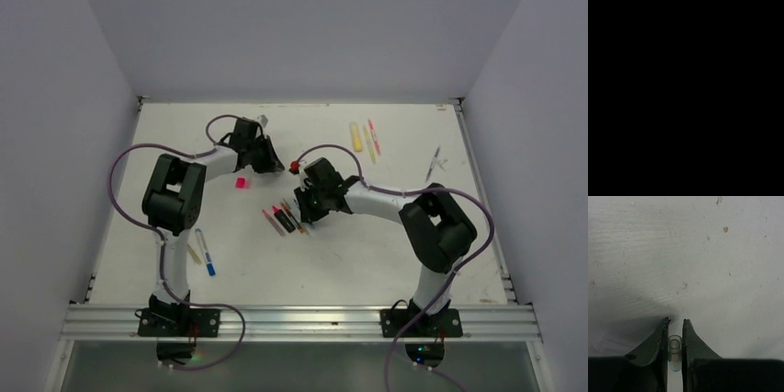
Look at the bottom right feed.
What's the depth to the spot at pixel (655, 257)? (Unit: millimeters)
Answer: about 133 mm
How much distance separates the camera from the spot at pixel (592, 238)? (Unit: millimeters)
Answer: about 106 mm
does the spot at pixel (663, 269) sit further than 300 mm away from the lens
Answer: no
